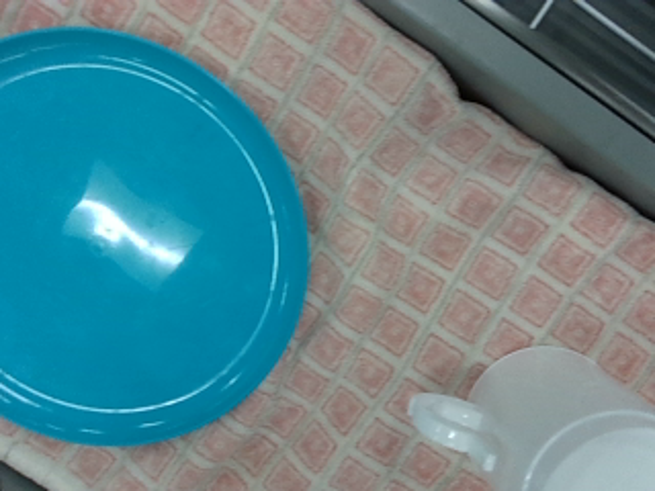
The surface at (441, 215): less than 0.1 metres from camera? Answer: Nope
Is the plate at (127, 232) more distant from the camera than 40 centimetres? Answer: Nope
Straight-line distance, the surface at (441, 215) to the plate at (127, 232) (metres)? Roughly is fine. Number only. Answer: 0.13
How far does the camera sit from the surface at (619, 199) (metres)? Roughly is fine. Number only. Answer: 0.26
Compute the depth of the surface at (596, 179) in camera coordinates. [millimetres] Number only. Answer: 264
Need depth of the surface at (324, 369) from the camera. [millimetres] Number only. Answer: 277
